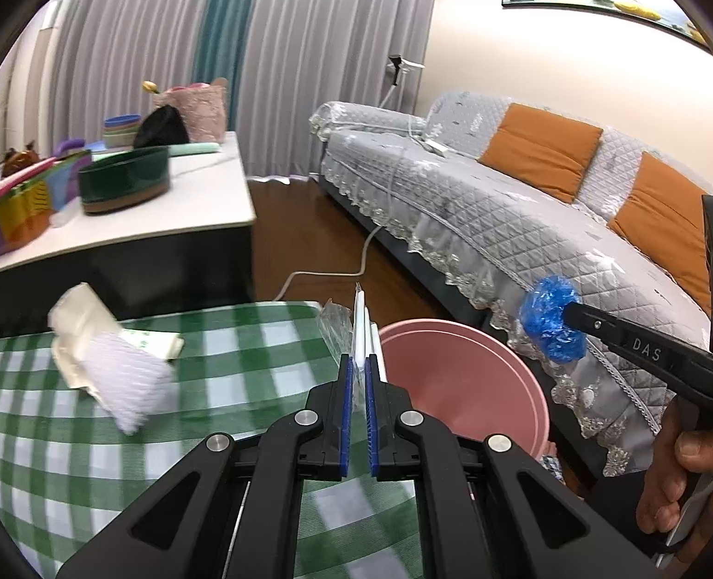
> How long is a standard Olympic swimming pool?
A standard Olympic swimming pool is 50 metres long.
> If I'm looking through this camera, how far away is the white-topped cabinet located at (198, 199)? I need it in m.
0.284 m
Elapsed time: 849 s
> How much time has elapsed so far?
849 seconds
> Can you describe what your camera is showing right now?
My black gripper is over a table with a green and white checked cloth, with a pink bin beyond it, a sofa with orange cushions, and a hand on the right holding a device with a crumpled blue item at its tip.
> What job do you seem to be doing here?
Clearing trash into a bin
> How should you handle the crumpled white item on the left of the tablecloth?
Grip it gently but firmly, since it looks light and soft and could slip or tear.
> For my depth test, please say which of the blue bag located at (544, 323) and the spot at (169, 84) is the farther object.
the spot at (169, 84)
